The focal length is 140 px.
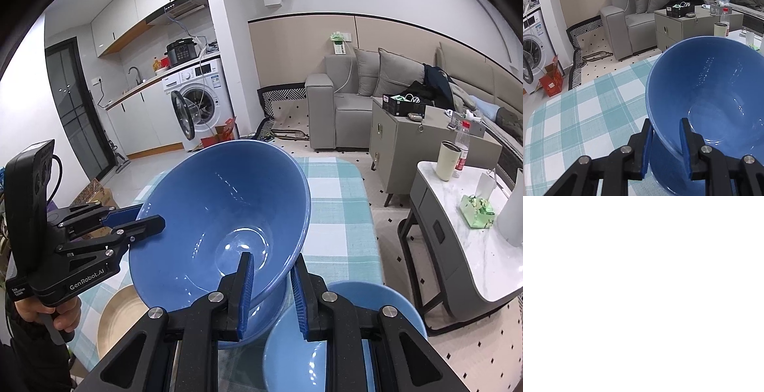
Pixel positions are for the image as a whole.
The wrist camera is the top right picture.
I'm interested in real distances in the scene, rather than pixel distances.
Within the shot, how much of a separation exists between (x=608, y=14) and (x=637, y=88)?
3.372 ft

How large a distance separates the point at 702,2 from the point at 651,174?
5.570 ft

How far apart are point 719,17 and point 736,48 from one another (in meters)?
0.94

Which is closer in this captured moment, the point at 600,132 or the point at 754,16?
the point at 600,132

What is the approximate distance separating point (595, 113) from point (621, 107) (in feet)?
0.26

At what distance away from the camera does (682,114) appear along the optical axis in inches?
6.80

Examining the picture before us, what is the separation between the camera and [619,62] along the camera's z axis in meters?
1.47

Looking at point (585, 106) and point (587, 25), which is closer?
point (585, 106)

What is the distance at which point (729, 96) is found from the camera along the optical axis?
0.579ft

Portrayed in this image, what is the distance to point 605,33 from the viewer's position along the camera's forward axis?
163.6 centimetres

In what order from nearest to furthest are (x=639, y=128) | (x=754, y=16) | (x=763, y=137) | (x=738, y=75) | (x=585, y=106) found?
(x=763, y=137), (x=738, y=75), (x=639, y=128), (x=585, y=106), (x=754, y=16)

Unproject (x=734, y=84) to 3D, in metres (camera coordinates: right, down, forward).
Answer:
(0.129, -0.018, 0.171)

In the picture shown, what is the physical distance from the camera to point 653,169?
7.16 inches

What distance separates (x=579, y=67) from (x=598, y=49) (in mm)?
432

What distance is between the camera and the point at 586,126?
36.9cm

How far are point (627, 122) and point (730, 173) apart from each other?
1.015 feet

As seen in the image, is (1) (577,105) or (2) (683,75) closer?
(2) (683,75)

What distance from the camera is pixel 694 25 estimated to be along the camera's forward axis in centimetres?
79.5

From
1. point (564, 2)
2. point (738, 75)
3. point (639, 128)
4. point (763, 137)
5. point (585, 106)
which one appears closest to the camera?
point (763, 137)

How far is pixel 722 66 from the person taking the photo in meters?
0.17

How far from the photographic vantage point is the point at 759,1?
1.10 meters

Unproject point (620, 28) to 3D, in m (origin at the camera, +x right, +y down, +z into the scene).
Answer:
(-0.244, -0.653, 1.216)

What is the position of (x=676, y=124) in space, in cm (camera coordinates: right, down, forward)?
(3.7, 3.1, 15.6)
